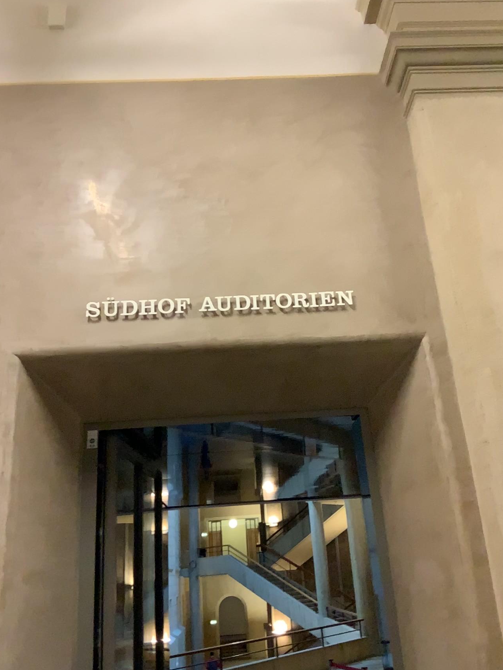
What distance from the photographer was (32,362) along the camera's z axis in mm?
2769

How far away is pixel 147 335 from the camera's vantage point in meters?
2.78

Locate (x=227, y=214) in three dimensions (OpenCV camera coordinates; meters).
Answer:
(-0.12, -0.58, 3.03)

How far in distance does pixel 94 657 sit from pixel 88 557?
464 mm

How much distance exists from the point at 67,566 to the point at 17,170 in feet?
6.24

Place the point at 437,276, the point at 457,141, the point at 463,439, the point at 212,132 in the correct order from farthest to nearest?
1. the point at 212,132
2. the point at 457,141
3. the point at 437,276
4. the point at 463,439

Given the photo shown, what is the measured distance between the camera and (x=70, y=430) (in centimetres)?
313

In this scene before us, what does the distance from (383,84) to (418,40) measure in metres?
0.27

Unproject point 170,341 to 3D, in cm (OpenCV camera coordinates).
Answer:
(-35, 3, 277)

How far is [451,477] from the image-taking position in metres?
2.61

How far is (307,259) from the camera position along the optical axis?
296 centimetres

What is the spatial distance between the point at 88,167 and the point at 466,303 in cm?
191

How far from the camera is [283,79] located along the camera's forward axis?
132 inches

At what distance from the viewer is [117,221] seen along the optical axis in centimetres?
300

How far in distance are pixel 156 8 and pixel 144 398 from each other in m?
2.16

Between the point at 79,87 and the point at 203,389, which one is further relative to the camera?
the point at 79,87

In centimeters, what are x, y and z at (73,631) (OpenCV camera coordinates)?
(-81, 135, 289)

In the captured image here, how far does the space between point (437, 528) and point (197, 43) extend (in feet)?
8.97

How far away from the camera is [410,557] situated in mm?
2847

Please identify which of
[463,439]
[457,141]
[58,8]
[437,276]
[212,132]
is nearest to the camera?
[463,439]

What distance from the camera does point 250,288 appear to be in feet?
9.50
